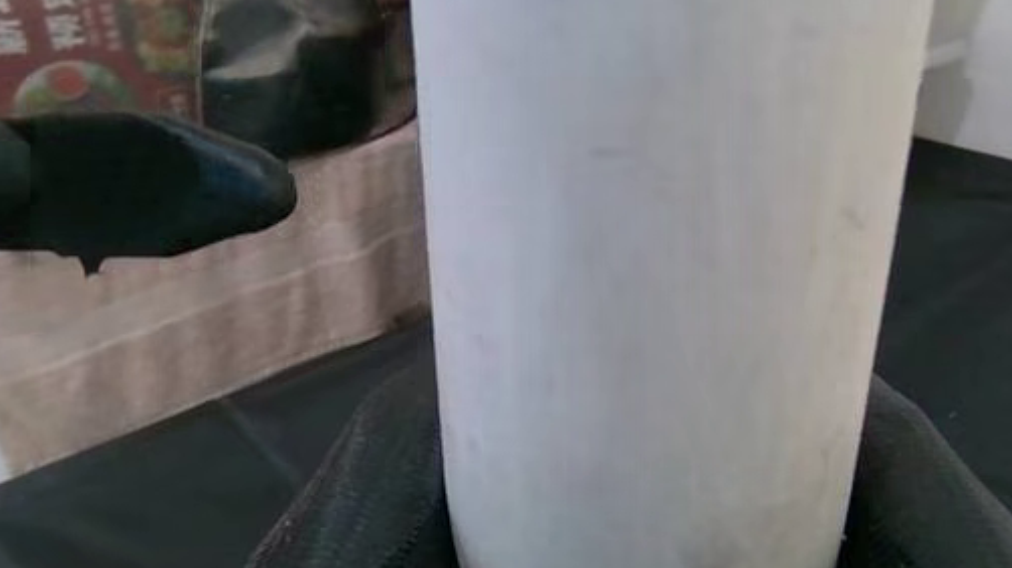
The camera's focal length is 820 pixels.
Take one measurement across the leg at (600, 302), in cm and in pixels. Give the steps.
Actual size ≈ 3.3 cm
Edges: (432, 302), (883, 302)
Size in pixels = 883 - 432 = 451 px
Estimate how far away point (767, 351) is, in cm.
5.4
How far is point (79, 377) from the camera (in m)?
0.673
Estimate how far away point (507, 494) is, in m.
0.059
